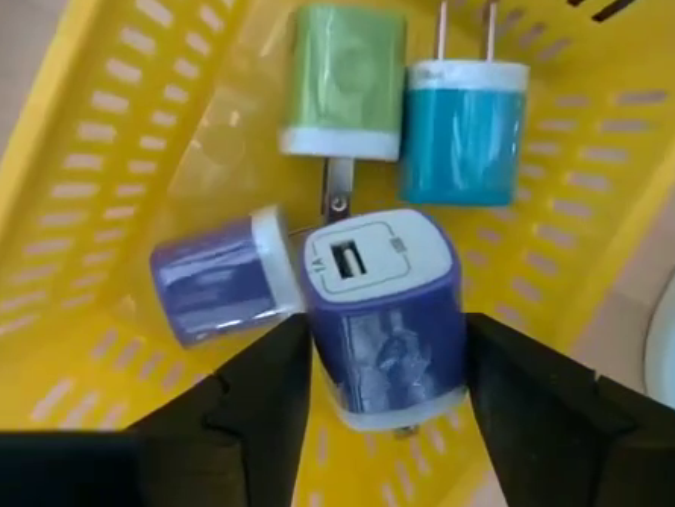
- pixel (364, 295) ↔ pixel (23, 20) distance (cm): 12.8
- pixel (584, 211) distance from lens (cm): 11.4
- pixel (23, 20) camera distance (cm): 13.7
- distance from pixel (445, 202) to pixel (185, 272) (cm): 6.5
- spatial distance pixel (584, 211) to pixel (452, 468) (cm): 6.7
